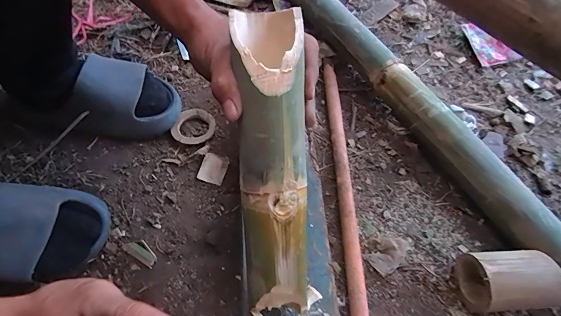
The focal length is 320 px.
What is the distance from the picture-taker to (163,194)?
46.0 cm

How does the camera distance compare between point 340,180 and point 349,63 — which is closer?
point 340,180

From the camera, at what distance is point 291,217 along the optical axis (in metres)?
0.280

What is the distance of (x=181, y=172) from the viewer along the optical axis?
484 millimetres

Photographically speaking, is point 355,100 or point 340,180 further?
point 355,100

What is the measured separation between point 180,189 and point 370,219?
0.288 metres

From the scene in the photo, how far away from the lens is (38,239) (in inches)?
14.28

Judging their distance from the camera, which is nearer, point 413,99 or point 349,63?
point 413,99

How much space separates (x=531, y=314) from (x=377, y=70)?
16.19 inches

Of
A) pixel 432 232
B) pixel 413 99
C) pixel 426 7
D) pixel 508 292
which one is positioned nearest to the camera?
pixel 508 292

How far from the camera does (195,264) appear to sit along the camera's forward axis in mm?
422

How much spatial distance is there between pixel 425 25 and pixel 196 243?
0.649 meters

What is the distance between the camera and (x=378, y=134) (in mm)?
578

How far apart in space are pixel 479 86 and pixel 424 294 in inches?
17.03

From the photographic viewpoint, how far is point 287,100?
10.16 inches

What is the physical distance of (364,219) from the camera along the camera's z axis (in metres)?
0.488

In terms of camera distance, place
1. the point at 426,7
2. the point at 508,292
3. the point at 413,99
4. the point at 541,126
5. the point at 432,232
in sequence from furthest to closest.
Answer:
the point at 426,7, the point at 541,126, the point at 413,99, the point at 432,232, the point at 508,292

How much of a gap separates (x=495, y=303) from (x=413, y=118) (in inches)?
10.95

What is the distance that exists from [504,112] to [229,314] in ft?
1.935

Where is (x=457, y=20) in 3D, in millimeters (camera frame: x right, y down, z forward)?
(366, -286, 717)

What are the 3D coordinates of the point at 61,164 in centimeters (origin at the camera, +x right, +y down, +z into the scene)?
(-33.4, 1.0, 46.6)

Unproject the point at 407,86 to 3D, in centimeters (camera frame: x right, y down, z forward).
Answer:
(20.4, -11.6, 54.6)

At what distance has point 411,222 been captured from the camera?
0.492 m
